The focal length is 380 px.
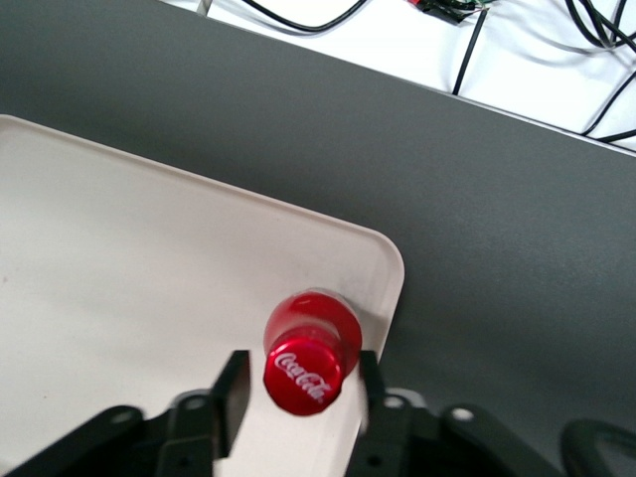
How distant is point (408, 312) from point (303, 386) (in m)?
0.196

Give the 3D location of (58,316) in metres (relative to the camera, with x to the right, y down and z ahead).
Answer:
(-0.214, 0.063, 0.307)

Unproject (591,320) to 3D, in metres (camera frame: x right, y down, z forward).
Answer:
(0.221, 0.067, 0.312)

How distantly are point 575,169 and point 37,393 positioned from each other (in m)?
0.478

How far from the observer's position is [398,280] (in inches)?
12.14

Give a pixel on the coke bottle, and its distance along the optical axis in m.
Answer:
(310, 350), 0.133 m

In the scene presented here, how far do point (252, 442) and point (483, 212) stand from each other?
264 mm

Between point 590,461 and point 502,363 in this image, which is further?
point 502,363

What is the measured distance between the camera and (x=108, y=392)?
30.1 cm

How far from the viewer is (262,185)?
0.319 metres

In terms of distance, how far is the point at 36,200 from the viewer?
315 mm

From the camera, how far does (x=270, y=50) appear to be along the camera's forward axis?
32.9 centimetres

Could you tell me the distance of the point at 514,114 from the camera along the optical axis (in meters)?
0.329

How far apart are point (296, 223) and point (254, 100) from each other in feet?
0.365

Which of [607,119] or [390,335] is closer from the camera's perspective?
[390,335]

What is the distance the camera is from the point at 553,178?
1.056 feet

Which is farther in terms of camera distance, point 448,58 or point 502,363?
point 448,58

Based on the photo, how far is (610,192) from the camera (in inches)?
12.66
